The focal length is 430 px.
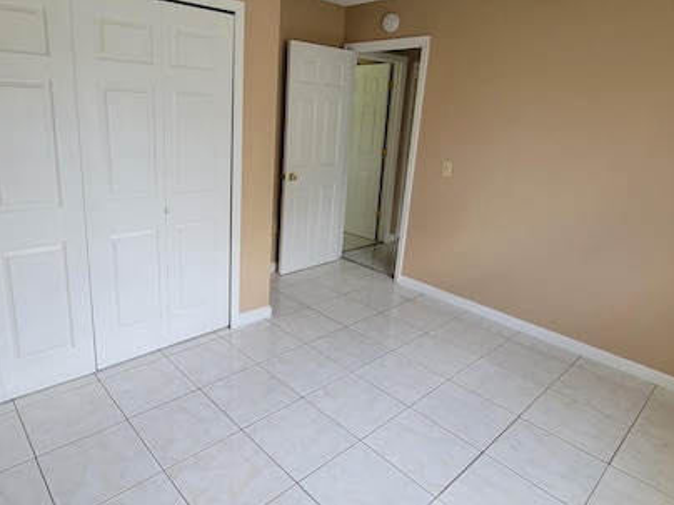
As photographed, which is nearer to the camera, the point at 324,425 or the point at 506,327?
the point at 324,425

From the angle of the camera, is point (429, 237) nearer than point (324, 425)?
No

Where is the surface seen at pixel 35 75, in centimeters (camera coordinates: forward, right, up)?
(167, -132, 78)

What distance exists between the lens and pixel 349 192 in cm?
510

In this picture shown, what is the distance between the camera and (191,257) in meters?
2.52

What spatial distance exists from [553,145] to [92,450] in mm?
3111

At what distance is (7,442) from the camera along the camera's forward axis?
5.74 feet

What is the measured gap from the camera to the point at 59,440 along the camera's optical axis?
1805 mm

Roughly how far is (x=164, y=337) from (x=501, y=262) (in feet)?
7.91

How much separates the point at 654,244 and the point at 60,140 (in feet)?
10.5

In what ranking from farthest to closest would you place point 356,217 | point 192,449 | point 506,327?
point 356,217
point 506,327
point 192,449

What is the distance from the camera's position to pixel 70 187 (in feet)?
6.22

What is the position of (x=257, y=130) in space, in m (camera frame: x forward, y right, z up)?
(2.60, -0.51, 0.77)

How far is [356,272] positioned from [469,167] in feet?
4.66

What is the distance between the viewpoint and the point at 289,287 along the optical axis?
12.0ft

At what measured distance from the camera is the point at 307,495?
174cm

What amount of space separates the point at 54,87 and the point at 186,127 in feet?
2.21

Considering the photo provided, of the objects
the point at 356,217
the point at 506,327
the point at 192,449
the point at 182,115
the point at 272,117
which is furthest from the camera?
the point at 356,217

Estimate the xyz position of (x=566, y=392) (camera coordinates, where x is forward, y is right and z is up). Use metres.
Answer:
(2.65, 1.24, -0.76)

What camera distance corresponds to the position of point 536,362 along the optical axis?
2.93 m

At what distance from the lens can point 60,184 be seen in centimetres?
186

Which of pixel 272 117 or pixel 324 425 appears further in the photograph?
pixel 272 117

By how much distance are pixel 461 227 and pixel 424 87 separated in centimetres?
114
